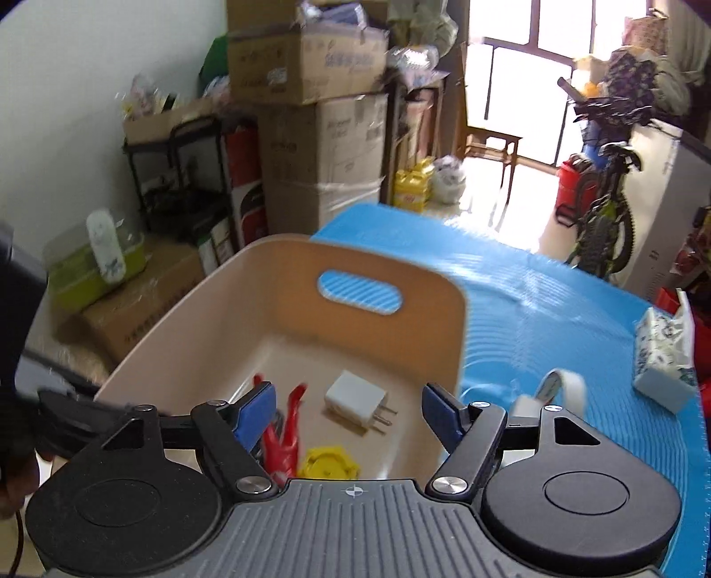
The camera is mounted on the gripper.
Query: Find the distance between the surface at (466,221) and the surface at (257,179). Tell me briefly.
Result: The Euclidean distance from the surface at (466,221) to the surface at (257,179) measures 103.8 cm.
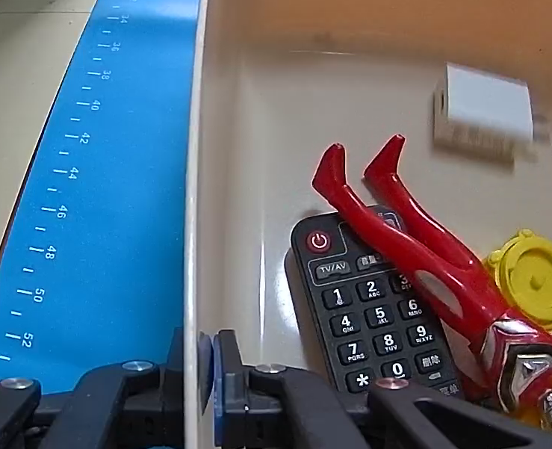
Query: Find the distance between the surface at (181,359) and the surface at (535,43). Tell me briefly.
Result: The Euclidean distance from the surface at (181,359) to the surface at (535,43) measures 26.5 cm.
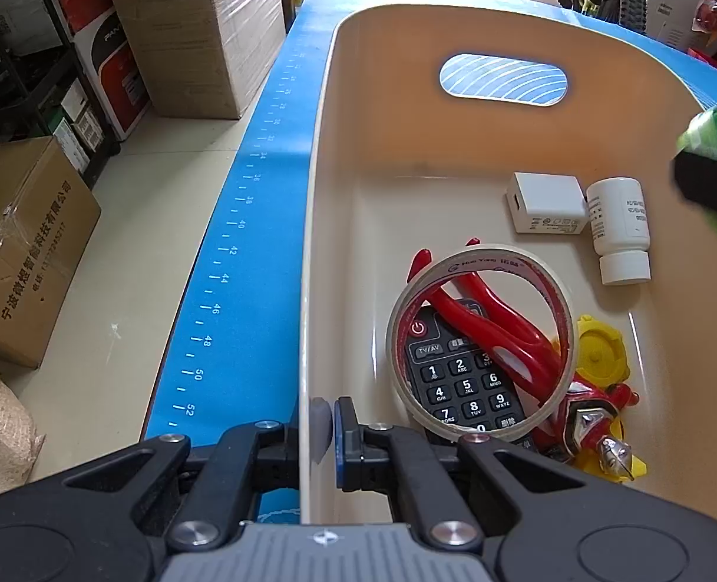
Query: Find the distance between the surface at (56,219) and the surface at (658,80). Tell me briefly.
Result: The Euclidean distance from the surface at (56,219) to the surface at (658,80) measures 88.9 cm.
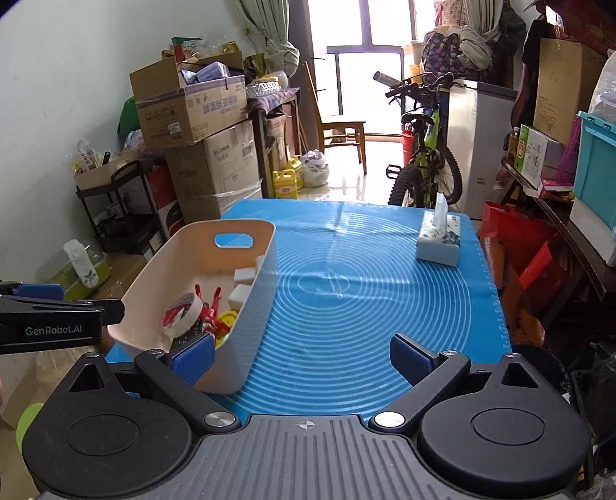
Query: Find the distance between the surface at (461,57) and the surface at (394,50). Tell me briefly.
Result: The Euclidean distance from the surface at (461,57) to the surface at (394,50) measures 139.0 cm.
